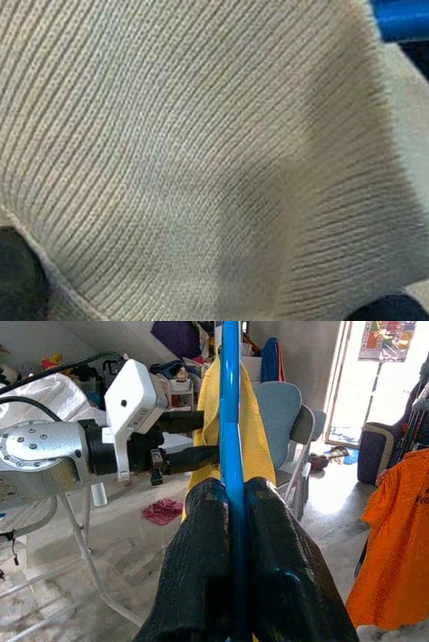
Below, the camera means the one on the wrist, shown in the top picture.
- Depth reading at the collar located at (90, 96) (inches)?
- Looking through the camera, the collar located at (90, 96) is about 3 inches away.
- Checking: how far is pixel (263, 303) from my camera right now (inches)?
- Measured from the camera, pixel (263, 303) is 3 inches away.
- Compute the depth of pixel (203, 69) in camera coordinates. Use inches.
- Pixel (203, 69) appears at a camera distance of 3 inches.
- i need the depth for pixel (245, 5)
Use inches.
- From the lens, pixel (245, 5) is about 3 inches away.
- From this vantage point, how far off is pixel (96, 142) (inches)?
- In this image, the depth of pixel (96, 142) is roughly 3 inches.
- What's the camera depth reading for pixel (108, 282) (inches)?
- Judging by eye, pixel (108, 282) is 3 inches from the camera.
